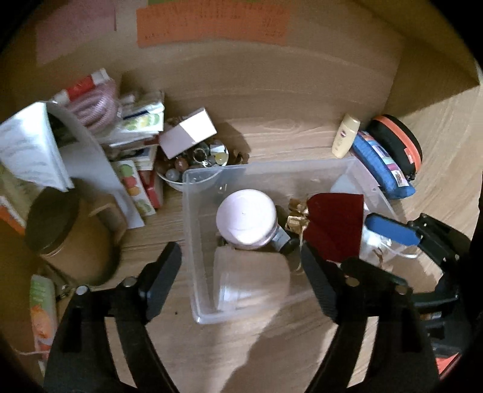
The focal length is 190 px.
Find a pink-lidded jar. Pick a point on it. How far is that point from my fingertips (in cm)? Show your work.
Where the fingertips would meet: at (240, 247), depth: about 13.1 cm
Pink-lidded jar: at (246, 216), depth: about 17.7 cm
Forward = object depth - fingertip depth = 17.7 - 13.1 = 4.6 cm
Right of the fingertips: about 0.5 cm
Down from the fingertips: about -1.8 cm
Total distance = sqrt(forward^2 + right^2 + down^2) = sqrt(4.6^2 + 0.5^2 + (-1.8)^2) = 5.0 cm
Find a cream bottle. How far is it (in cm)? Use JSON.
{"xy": [346, 136], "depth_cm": 32.0}
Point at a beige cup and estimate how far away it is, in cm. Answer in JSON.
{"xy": [250, 277], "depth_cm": 14.7}
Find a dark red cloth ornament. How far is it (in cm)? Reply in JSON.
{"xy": [335, 227], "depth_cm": 17.3}
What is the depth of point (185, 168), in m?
0.223
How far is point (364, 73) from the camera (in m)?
0.244
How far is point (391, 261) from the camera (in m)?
0.220
